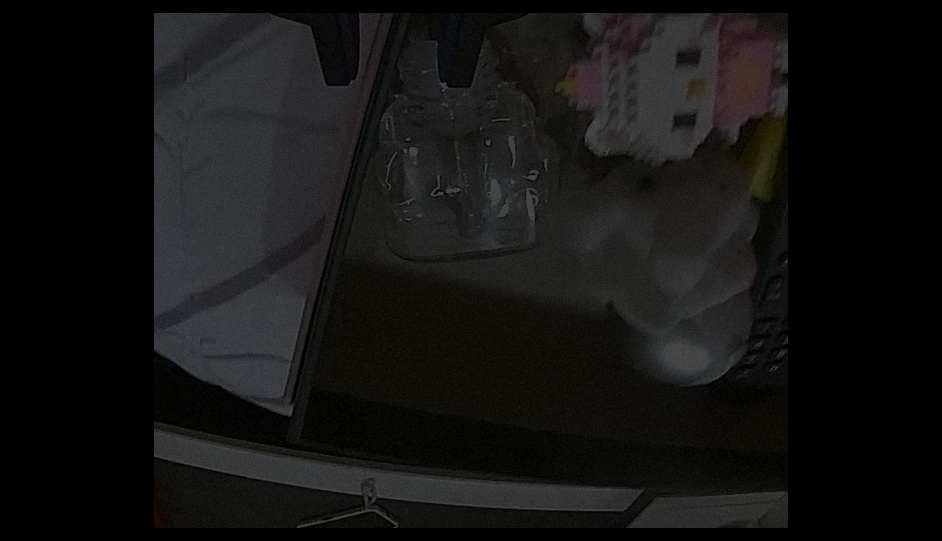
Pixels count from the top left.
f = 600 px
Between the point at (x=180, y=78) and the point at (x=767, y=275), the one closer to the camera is the point at (x=180, y=78).
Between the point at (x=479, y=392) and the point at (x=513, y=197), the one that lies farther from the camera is the point at (x=479, y=392).
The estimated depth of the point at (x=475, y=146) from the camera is 145 mm.
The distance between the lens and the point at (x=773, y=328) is 189 mm.
